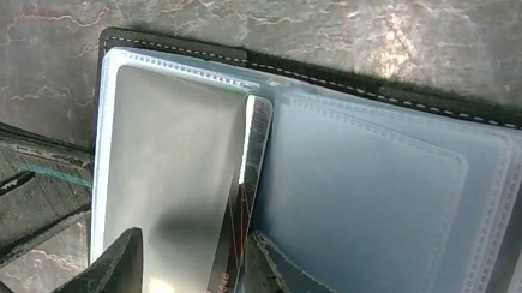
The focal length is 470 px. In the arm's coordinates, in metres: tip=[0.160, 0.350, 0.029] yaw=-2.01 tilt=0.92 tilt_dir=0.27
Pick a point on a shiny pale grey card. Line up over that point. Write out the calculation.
Shiny pale grey card: at (177, 171)
Spot straight below the gripper: (192, 240)
Error right in the picture ≈ -0.005 m
Error up in the picture ≈ 0.022 m
Picture right, in the arm's axes = (cos(yaw), sin(yaw)) = (cos(-2.01), sin(-2.01)) = (-0.425, -0.905)
Picture up, in the arm's axes = (-sin(yaw), cos(yaw)) = (0.905, -0.425)
Move = error right * picture right + error up * picture up = -0.005 * (-0.425, -0.905) + 0.022 * (0.905, -0.425) = (0.022, -0.005) m
Goal = tip + move = (0.160, 0.350) + (0.022, -0.005) = (0.182, 0.345) m
Distance to move = sqrt(0.022^2 + (-0.005)^2) = 0.023 m
Lined up already (within 0.02 m)? 0.023 >= 0.02, so no
